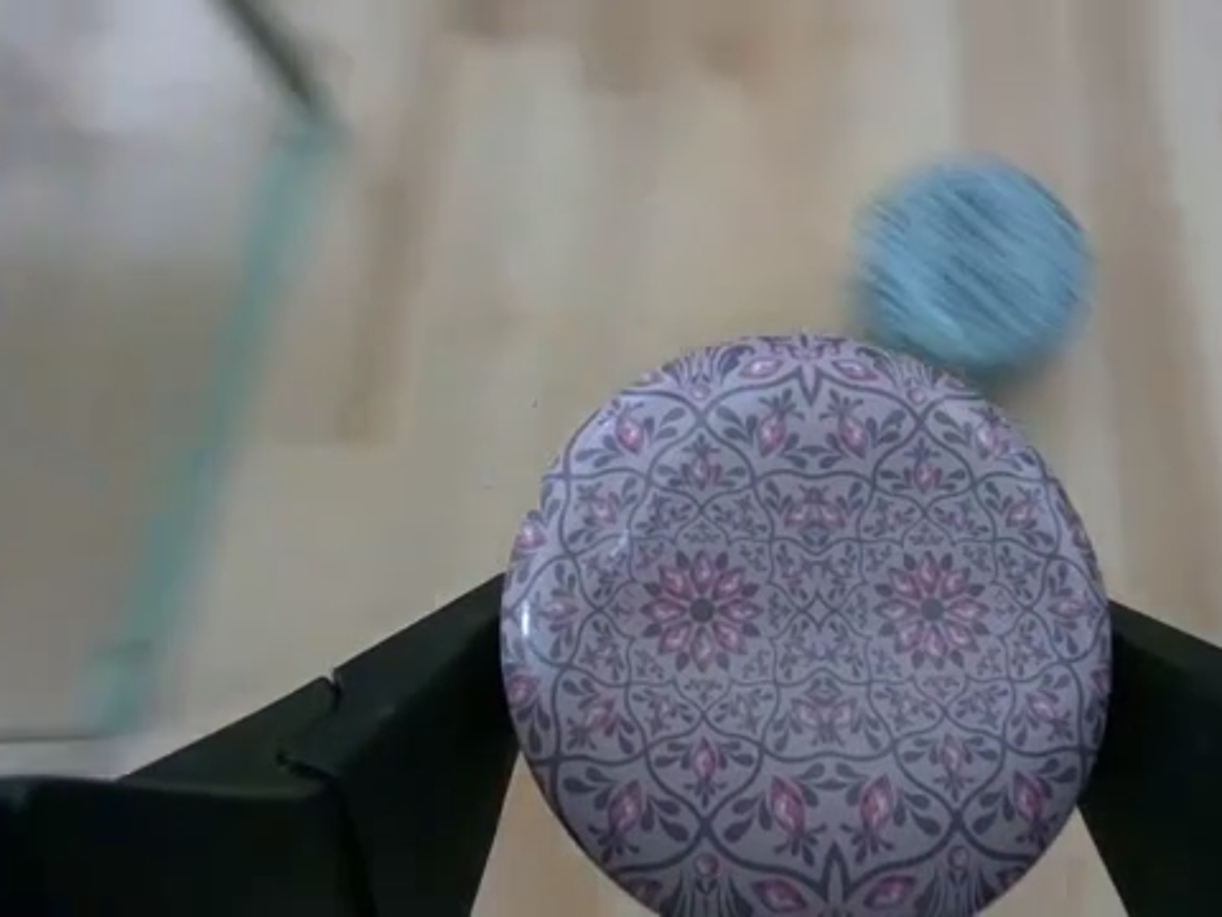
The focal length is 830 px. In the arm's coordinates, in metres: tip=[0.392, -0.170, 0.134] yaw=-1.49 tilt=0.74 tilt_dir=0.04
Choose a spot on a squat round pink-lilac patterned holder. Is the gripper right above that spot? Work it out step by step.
Squat round pink-lilac patterned holder: at (805, 602)
Going straight down, the gripper lands at: (782, 609)
Gap right in the picture: about -0.001 m
Gap up in the picture: about -0.006 m
Picture right, in the arm's axes = (cos(yaw), sin(yaw)) = (cos(-1.49), sin(-1.49)) = (0.081, -0.997)
Picture up, in the arm's axes = (-sin(yaw), cos(yaw)) = (0.997, 0.081)
Move = gap right * picture right + gap up * picture up = -0.001 * (0.081, -0.997) + (-0.006) * (0.997, 0.081) = (-0.006, 0.001) m
New position = tip + move = (0.392, -0.170) + (-0.006, 0.001) = (0.386, -0.169) m
Length of the move = sqrt((-0.006)^2 + 0.001^2) = 0.006 m
Lined up (within 0.02 m)? 0.006 < 0.02, so yes
